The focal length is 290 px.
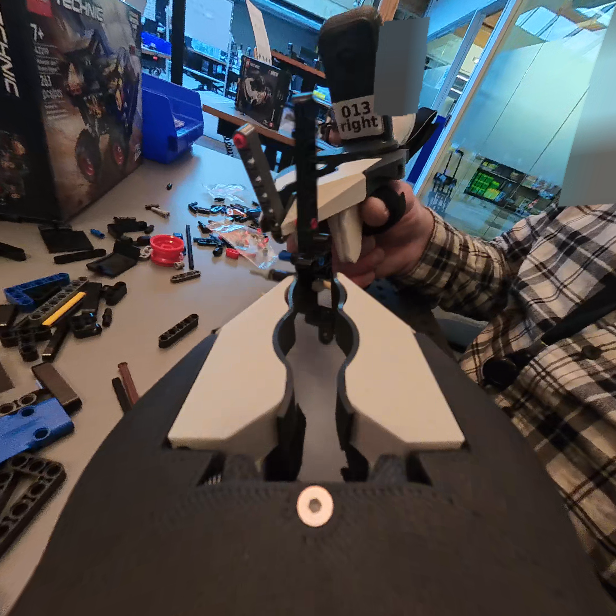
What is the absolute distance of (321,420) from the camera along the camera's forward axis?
0.210 m

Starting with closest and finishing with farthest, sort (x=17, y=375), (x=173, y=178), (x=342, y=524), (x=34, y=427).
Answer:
(x=342, y=524) < (x=34, y=427) < (x=17, y=375) < (x=173, y=178)

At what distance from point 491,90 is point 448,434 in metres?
4.697

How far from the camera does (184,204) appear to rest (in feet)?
1.370

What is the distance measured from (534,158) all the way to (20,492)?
426.5cm

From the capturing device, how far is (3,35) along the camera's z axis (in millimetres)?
208

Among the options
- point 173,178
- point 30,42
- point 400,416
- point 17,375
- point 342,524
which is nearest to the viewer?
point 342,524

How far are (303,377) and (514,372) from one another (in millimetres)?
202

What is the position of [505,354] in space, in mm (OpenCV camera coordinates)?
(200, 48, 284)

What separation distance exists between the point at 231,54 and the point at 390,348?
610.8 centimetres

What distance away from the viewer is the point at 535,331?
0.278 meters

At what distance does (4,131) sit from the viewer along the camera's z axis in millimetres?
239

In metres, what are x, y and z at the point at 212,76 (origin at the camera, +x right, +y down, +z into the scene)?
(-1.591, -3.903, 4.922)

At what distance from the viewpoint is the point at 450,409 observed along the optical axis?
0.226 ft

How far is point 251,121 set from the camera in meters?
1.572

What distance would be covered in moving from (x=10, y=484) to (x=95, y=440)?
0.033m

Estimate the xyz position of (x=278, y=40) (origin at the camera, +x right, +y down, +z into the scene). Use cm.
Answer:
(-48.0, -453.6, 488.9)

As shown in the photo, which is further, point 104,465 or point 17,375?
point 17,375

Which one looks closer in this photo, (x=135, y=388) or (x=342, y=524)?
(x=342, y=524)

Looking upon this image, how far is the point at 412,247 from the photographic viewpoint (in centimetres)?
28.2

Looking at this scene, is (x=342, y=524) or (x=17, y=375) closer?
(x=342, y=524)

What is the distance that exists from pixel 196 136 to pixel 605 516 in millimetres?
777

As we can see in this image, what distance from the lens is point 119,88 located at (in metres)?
0.356
